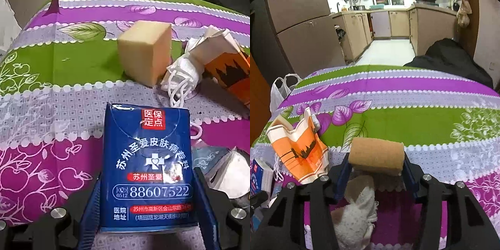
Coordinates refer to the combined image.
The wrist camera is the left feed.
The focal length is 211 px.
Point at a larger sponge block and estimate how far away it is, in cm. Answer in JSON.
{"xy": [145, 51], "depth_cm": 15.3}
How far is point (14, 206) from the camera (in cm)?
10.2
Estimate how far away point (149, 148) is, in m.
0.109
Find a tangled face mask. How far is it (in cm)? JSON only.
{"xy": [182, 80], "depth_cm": 16.6}
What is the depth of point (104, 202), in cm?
9.5
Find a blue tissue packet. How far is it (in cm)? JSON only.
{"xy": [147, 170], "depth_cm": 10.4}
